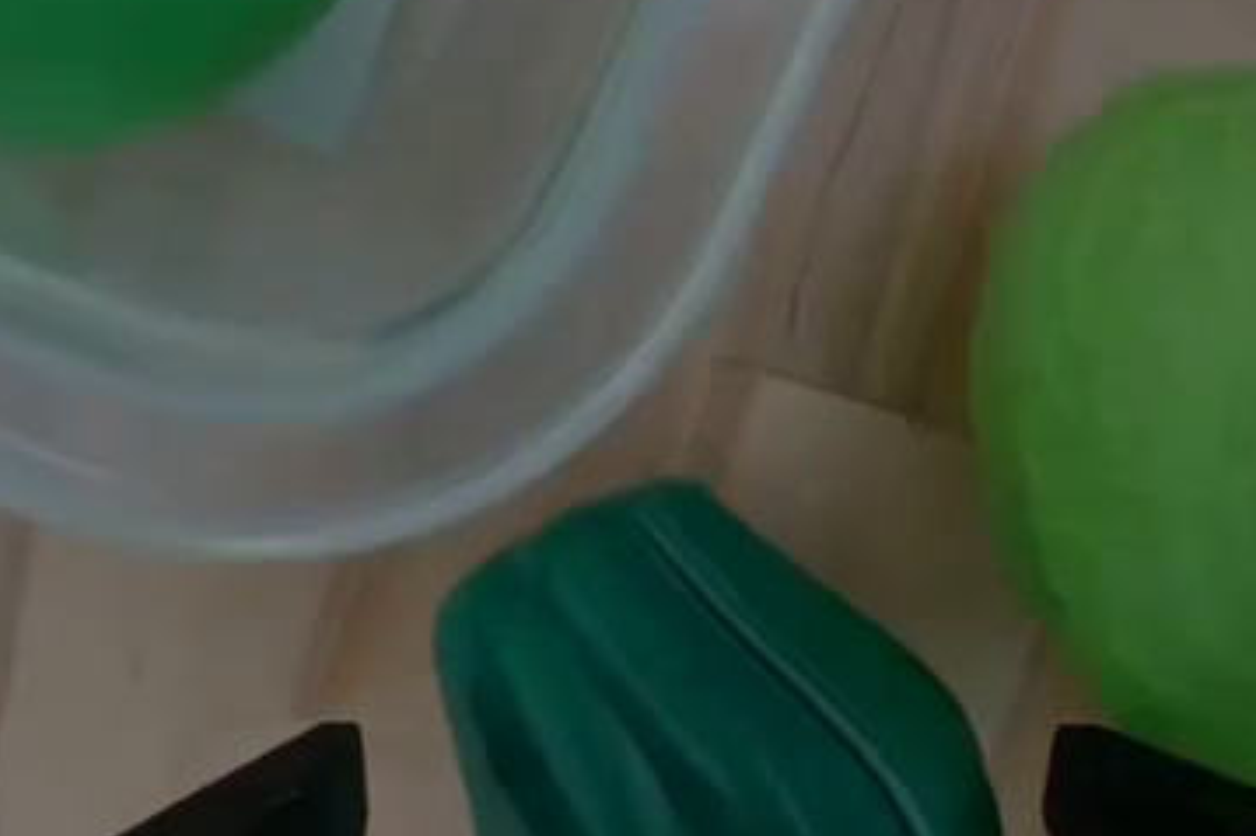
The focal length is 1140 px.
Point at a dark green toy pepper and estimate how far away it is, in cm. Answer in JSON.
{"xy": [718, 750], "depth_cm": 9.4}
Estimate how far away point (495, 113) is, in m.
0.113
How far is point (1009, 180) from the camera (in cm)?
11.9
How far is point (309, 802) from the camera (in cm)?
9.1
